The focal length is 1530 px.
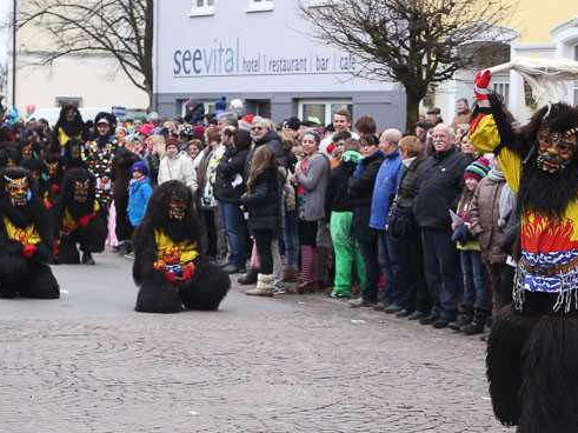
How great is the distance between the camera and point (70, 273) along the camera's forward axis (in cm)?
2074

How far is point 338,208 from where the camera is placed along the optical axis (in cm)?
1769

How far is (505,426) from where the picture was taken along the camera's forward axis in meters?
9.86

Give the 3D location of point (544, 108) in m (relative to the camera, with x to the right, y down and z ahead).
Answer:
(1.58, -0.67, 9.46)

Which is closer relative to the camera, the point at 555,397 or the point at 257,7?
the point at 555,397

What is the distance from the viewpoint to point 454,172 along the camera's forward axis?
610 inches

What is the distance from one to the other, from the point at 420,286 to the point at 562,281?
728 centimetres

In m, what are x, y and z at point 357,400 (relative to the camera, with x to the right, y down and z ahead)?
(0.50, 1.36, 11.24)

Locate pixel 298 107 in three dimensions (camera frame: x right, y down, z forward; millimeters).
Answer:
(202, -2331, 32736)

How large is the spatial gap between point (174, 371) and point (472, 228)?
3.64 meters

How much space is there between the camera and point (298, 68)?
32.5 m

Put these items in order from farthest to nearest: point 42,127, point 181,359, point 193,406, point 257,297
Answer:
point 42,127
point 257,297
point 181,359
point 193,406

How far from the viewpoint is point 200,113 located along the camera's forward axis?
28395 mm

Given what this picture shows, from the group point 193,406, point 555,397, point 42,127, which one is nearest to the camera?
point 555,397

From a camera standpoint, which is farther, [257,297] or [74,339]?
[257,297]

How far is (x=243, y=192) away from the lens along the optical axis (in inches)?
764

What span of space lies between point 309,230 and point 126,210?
4.99 meters

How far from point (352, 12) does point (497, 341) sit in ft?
49.1

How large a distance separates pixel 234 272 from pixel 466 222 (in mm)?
6676

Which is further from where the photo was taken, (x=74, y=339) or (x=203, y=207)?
(x=203, y=207)

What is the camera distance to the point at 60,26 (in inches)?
2138

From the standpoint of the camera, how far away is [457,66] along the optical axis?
2330cm

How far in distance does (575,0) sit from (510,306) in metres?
17.1
